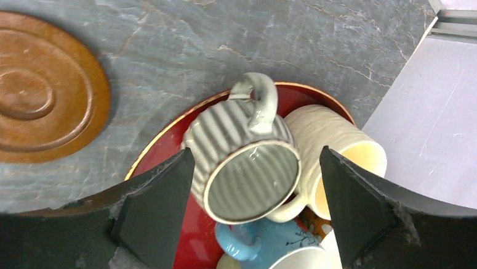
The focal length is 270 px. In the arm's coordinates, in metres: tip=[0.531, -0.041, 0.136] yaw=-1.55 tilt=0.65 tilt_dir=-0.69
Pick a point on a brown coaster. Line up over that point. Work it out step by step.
Brown coaster: pixel (55, 91)
Where the gripper would land: (213, 109)
Offset right in the picture ≈ -0.109 m
Offset up in the picture ≈ 0.019 m
Picture right, in the arm's axes = (cos(yaw), sin(yaw)) = (cos(-1.55), sin(-1.55)) = (0.021, -1.000)
Picture up, in the arm's axes = (-sin(yaw), cos(yaw)) = (1.000, 0.021)
Move = offset right × picture right + offset up × picture up = -0.109 × (0.021, -1.000) + 0.019 × (1.000, 0.021) = (0.017, 0.109) m
Goal = tip + move = (0.531, -0.041) + (0.017, 0.109) = (0.548, 0.068) m
Distance to move = √(0.017² + 0.109²) = 0.110 m
Lined up to begin with (within 0.02 m)? 0.110 ≥ 0.02, so no
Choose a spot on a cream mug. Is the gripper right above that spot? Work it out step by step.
Cream mug: pixel (238, 138)
Where the gripper would land: (213, 109)
Offset right in the picture ≈ 0.007 m
Offset up in the picture ≈ -0.011 m
Picture right, in the arm's axes = (cos(yaw), sin(yaw)) = (cos(-1.55), sin(-1.55)) = (0.021, -1.000)
Picture up, in the arm's axes = (-sin(yaw), cos(yaw)) = (1.000, 0.021)
Move = offset right × picture right + offset up × picture up = 0.007 × (0.021, -1.000) + (-0.011) × (1.000, 0.021) = (-0.011, -0.007) m
Goal = tip + move = (0.531, -0.041) + (-0.011, -0.007) = (0.520, -0.048) m
Distance to move = √((-0.011)² + (-0.007)²) = 0.013 m
Lined up (within 0.02 m)? 0.013 < 0.02, so yes
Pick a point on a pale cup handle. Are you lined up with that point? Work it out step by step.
Pale cup handle: pixel (256, 82)
Where the gripper would land: (213, 109)
Offset right in the picture ≈ 0.026 m
Offset up in the picture ≈ 0.025 m
Picture right, in the arm's axes = (cos(yaw), sin(yaw)) = (cos(-1.55), sin(-1.55)) = (0.021, -1.000)
Picture up, in the arm's axes = (-sin(yaw), cos(yaw)) = (1.000, 0.021)
Move = offset right × picture right + offset up × picture up = 0.026 × (0.021, -1.000) + 0.025 × (1.000, 0.021) = (0.026, -0.025) m
Goal = tip + move = (0.531, -0.041) + (0.026, -0.025) = (0.557, -0.066) m
Distance to move = √(0.026² + (-0.025)²) = 0.036 m
Lined up (within 0.02 m)? 0.036 ≥ 0.02, so no
